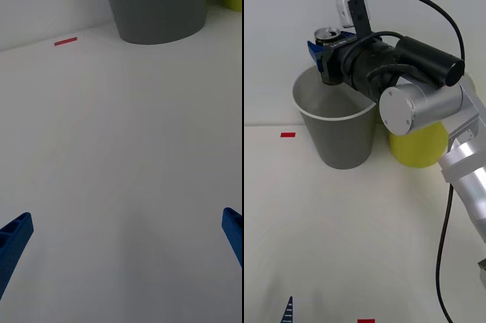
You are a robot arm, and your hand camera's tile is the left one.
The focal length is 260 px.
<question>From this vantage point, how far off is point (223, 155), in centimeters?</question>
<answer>Point (223, 155) sits about 22.7 centimeters away.</answer>
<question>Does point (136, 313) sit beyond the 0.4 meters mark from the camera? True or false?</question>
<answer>false</answer>
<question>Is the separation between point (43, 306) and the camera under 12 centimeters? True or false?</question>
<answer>false</answer>
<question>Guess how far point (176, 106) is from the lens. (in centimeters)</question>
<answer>Depth: 29.3 centimeters.</answer>
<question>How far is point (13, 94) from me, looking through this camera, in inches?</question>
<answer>About 15.4 inches.</answer>
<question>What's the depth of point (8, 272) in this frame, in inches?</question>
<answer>It's about 4.4 inches away.</answer>
